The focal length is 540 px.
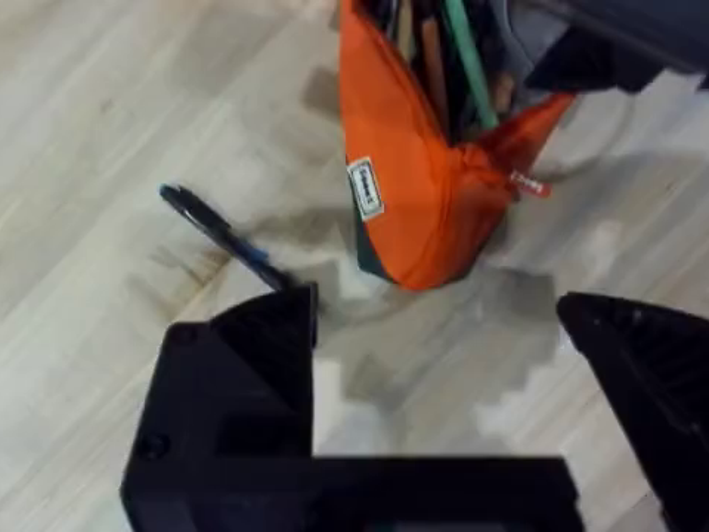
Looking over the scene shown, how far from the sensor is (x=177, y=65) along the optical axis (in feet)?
1.27

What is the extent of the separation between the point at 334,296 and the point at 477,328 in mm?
103

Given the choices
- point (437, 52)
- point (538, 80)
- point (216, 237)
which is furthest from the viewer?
point (216, 237)

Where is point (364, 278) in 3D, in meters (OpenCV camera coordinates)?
(0.007, 0.009, 0.384)

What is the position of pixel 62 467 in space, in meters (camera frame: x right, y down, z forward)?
(-0.213, 0.148, 0.378)

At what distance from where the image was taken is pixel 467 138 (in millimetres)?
352

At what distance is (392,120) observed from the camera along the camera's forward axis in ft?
1.04

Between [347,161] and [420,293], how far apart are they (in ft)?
0.35

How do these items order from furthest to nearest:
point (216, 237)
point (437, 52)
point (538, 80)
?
point (216, 237)
point (437, 52)
point (538, 80)

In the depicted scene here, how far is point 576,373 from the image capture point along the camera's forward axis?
1.263 feet

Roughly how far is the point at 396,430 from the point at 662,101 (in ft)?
0.97

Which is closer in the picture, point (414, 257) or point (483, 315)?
point (414, 257)

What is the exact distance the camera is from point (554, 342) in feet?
1.26

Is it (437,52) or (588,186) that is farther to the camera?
(588,186)

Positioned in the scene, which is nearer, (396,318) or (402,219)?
(402,219)

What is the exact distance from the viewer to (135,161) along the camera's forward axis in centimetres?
38.4

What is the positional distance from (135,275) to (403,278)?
0.20 metres

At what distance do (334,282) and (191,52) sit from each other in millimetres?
198

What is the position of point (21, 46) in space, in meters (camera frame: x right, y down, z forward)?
(-0.248, -0.163, 0.386)

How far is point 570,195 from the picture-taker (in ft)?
1.27

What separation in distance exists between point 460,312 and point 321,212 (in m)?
0.12

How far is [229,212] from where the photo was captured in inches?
15.13

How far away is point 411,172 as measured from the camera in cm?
31.0
